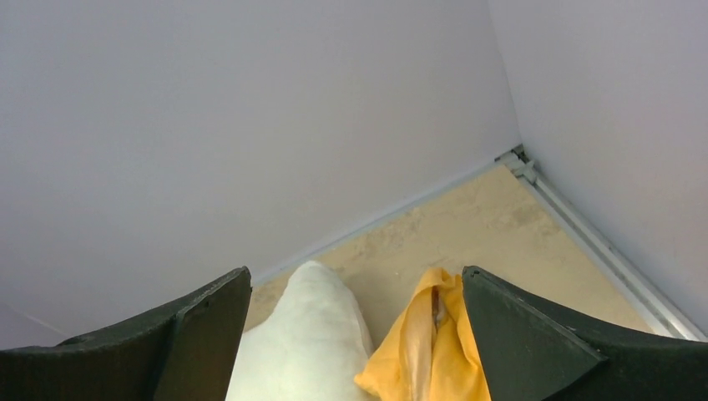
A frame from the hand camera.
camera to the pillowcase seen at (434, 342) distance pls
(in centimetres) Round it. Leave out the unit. 45
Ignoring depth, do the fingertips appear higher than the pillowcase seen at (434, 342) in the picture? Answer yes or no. Yes.
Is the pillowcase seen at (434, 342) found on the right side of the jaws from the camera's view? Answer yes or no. Yes.
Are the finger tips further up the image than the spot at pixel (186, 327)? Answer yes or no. Yes.
